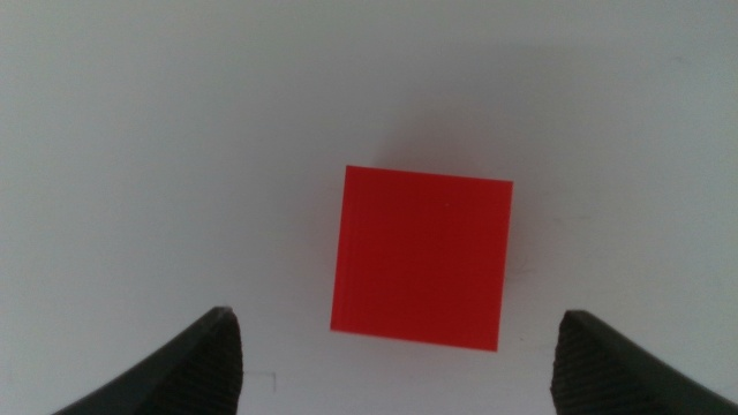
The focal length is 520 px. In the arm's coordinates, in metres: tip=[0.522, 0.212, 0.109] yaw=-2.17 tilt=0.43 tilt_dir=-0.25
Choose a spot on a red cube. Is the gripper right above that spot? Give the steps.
Red cube: pixel (421, 257)
Spot straight below the gripper: (411, 320)
Gap right in the image: about 0.003 m
Gap up in the image: about 0.019 m
Image right, in the arm's axes = (cos(yaw), sin(yaw)) = (cos(-2.17), sin(-2.17)) = (-0.564, -0.826)
Image up, in the arm's axes = (-sin(yaw), cos(yaw)) = (0.826, -0.564)
Move = gap right * image right + gap up * image up = 0.003 * (-0.564, -0.826) + 0.019 * (0.826, -0.564) = (0.014, -0.013) m
New position = tip + move = (0.522, 0.212) + (0.014, -0.013) = (0.536, 0.199) m
Distance to move = sqrt(0.014^2 + (-0.013)^2) = 0.019 m
Lined up (within 0.02 m)? 0.019 < 0.02, so yes
